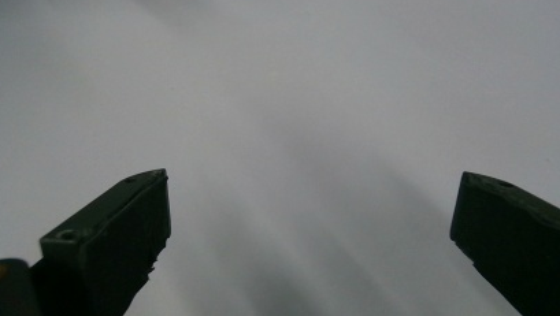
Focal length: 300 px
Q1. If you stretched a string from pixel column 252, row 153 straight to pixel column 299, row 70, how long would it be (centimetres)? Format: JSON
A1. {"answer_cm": 7.3}

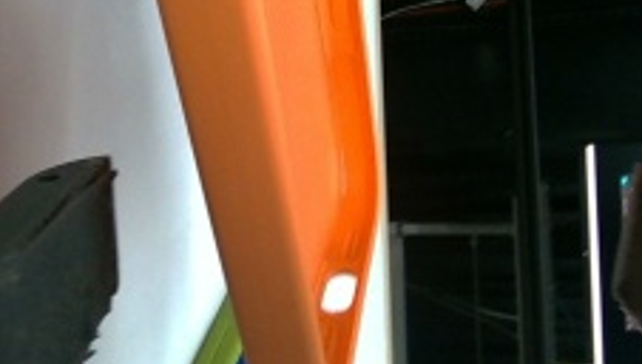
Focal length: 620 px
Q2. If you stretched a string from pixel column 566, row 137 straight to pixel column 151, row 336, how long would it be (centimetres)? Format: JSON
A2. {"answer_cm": 148.2}

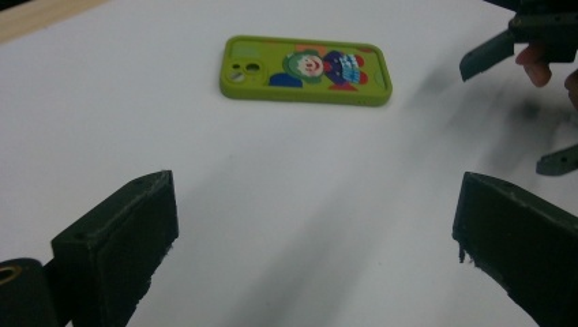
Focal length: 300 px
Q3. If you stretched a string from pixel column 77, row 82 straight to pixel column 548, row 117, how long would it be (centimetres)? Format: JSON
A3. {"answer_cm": 42.5}

